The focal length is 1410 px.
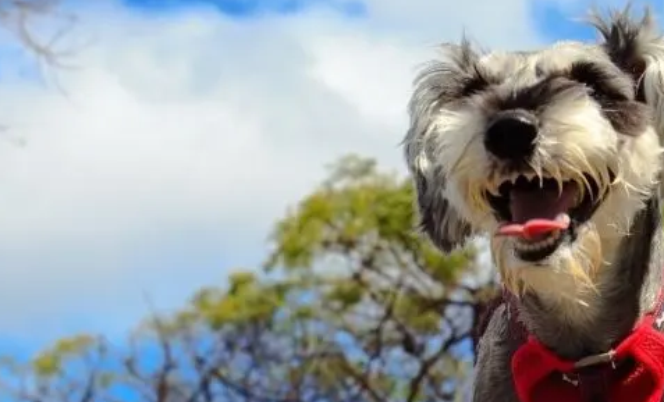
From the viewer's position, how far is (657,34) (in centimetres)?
423

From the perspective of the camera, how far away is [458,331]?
16.6 meters

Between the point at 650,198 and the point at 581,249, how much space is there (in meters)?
0.34

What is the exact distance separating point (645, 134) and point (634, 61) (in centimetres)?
32

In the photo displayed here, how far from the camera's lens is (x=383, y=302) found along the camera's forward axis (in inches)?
667

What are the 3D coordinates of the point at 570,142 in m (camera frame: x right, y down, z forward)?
(0.64, -0.16, 3.79)

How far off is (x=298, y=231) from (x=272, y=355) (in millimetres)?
1695

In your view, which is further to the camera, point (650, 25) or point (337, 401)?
point (337, 401)

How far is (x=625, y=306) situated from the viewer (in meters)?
4.21

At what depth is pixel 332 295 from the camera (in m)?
17.0

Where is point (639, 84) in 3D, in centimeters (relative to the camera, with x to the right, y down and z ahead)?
(91, -34, 416)

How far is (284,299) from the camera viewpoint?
16913 mm

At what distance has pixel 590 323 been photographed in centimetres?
422

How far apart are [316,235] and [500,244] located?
13.2 m

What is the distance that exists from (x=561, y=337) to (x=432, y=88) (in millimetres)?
853

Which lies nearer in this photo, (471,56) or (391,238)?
(471,56)

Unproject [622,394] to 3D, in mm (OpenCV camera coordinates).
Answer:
(865, 574, 4145)

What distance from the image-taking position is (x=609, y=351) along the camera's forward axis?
4209 mm

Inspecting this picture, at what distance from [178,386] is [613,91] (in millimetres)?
12492

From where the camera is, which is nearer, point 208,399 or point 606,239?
point 606,239

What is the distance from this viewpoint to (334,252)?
1713 centimetres
